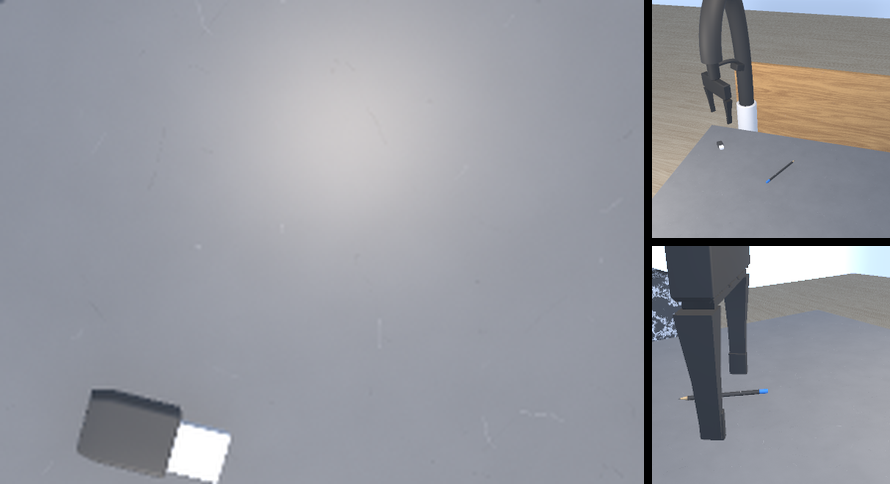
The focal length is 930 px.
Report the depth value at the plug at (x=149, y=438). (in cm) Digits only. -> 27.5
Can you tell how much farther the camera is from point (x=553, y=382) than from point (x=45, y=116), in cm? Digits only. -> 4.0
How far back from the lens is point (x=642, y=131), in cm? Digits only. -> 30.3
